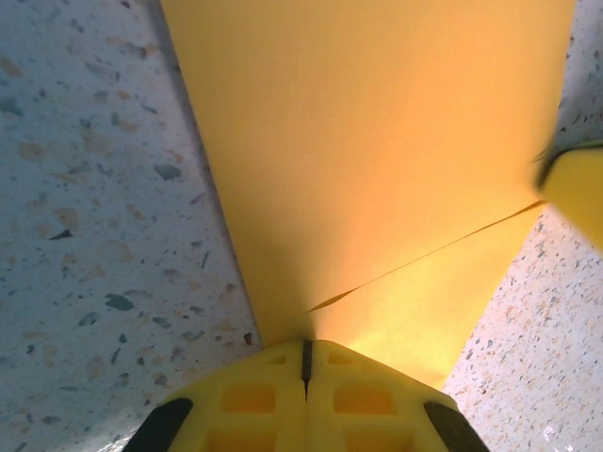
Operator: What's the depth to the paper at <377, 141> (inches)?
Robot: 3.1
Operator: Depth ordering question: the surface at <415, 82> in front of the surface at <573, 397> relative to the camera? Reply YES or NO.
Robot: YES
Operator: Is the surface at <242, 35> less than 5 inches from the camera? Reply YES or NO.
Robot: YES
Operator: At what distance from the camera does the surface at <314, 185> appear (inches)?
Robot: 3.0
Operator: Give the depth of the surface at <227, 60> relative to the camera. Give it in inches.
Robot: 2.4
